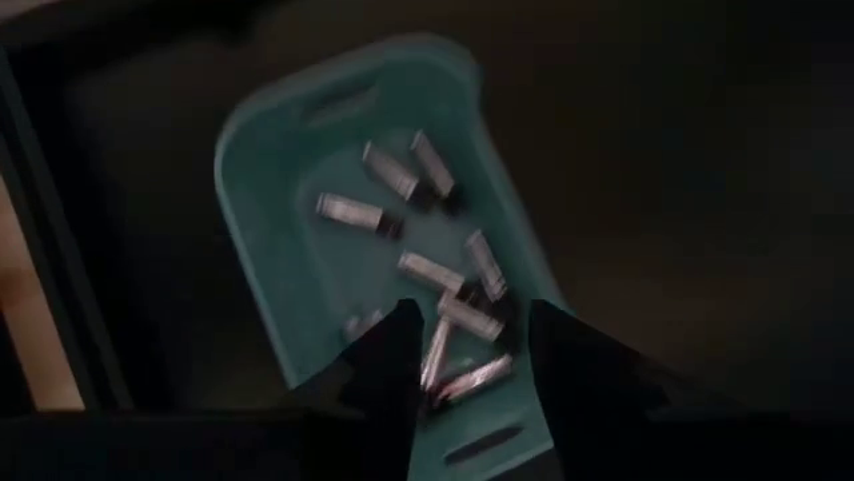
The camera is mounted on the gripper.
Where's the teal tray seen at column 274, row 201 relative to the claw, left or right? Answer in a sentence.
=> With the gripper as reference, the teal tray seen at column 274, row 201 sits to the left.
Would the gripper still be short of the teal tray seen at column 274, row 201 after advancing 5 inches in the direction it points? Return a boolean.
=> false
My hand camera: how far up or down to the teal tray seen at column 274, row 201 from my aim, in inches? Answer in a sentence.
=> Viewed through the wrist-mounted camera, the teal tray seen at column 274, row 201 is displaced vertically from the gripper's boresight by 0.3 inches up.
